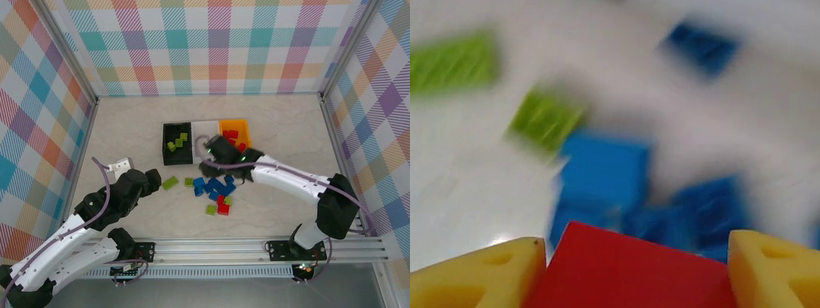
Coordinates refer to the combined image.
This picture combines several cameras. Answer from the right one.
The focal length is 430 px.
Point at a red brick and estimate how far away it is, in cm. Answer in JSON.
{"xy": [627, 299], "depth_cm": 7.7}
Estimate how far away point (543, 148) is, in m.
0.228
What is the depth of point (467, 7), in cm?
27.1
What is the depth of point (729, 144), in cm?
22.7
